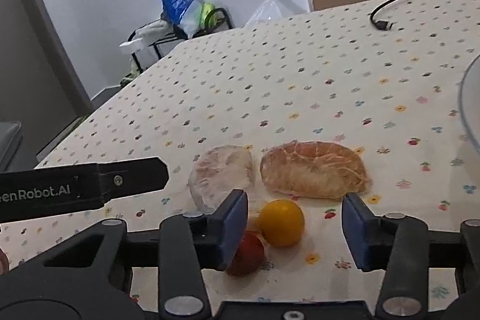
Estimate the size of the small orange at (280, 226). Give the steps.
Physical span ≈ 2.6 cm
Endpoints: (280, 199), (280, 248)
Span in pixels = 248 − 199 = 49 px
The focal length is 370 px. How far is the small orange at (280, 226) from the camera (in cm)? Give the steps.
Distance from the camera = focal length × physical span ÷ span in pixels = 370 × 2.6 ÷ 49 = 19.6 cm
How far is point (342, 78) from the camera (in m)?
0.335
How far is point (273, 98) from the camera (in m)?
0.342
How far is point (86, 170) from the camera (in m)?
0.140
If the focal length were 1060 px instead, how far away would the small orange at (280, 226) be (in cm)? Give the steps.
Distance from the camera = focal length × physical span ÷ span in pixels = 1060 × 2.6 ÷ 49 = 56.2 cm
